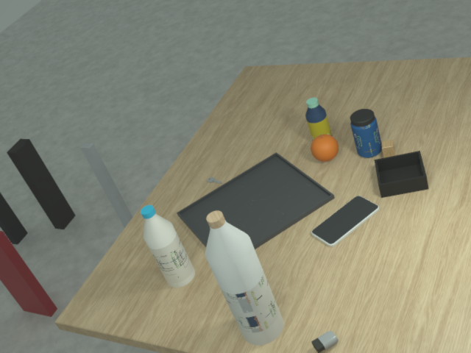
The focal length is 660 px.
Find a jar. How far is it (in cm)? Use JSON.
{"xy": [366, 133], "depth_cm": 159.9}
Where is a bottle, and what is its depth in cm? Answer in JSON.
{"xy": [242, 281], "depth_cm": 119.2}
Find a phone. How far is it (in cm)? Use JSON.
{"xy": [345, 220], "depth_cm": 148.9}
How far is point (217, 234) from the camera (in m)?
1.157
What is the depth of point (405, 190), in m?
1.505
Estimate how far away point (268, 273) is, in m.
1.446
